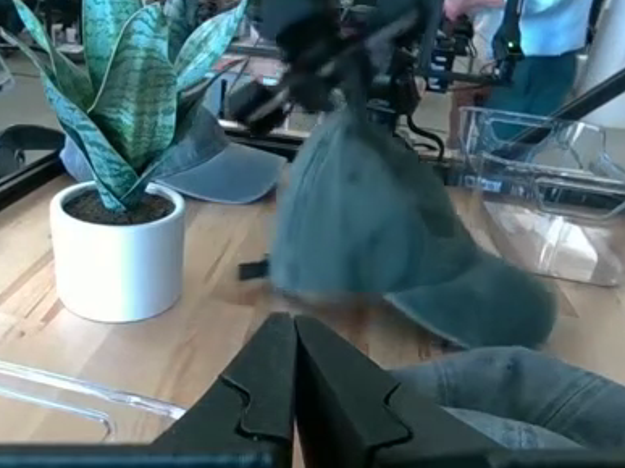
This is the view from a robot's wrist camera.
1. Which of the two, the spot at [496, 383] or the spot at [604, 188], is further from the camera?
The spot at [604, 188]
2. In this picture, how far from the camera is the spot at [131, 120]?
About 30.7cm
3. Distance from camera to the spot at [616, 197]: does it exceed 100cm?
No
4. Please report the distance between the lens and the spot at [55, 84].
About 29.4cm
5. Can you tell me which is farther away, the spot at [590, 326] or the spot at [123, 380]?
The spot at [590, 326]
